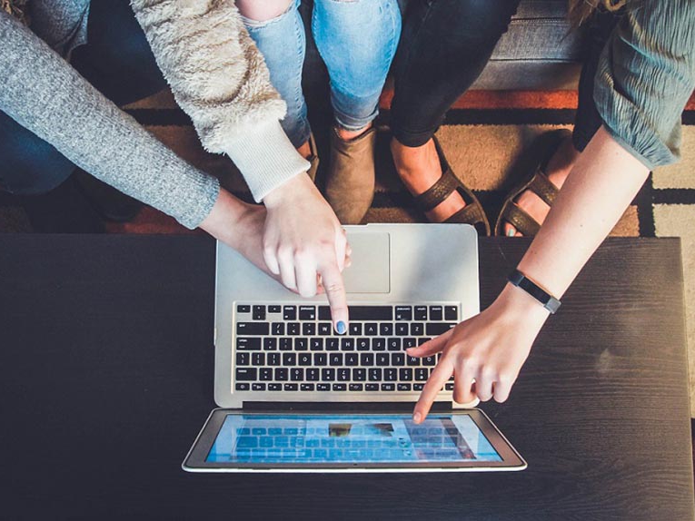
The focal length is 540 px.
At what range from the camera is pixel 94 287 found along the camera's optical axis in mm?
722

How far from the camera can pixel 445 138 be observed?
4.34ft

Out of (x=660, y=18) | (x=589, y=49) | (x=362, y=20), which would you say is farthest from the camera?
(x=589, y=49)

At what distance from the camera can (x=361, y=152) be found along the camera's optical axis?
112 centimetres

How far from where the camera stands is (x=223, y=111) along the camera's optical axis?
630 millimetres

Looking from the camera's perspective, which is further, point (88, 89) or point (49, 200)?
point (49, 200)

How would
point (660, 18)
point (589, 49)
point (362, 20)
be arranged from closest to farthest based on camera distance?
point (660, 18) → point (362, 20) → point (589, 49)

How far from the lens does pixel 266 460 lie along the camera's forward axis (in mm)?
587

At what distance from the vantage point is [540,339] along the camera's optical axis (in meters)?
0.72

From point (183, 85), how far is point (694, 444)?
1.32 metres

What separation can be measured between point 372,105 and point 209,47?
422 mm

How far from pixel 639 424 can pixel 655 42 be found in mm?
471

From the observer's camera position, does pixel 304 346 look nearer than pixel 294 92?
Yes

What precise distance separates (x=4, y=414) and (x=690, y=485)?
89 cm

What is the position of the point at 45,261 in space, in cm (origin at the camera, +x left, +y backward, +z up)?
(40, -72, 0)

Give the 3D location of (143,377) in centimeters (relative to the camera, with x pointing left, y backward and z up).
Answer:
(27, -72, -15)

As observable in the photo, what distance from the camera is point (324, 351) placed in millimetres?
711

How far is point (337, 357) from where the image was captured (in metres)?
0.71

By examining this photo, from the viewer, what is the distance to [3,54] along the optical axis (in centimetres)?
60

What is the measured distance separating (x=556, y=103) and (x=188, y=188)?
1.01 meters

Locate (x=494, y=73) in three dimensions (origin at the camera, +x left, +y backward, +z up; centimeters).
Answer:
(-32, -119, 41)

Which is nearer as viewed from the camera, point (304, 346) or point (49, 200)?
point (304, 346)

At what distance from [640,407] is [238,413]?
20.5 inches
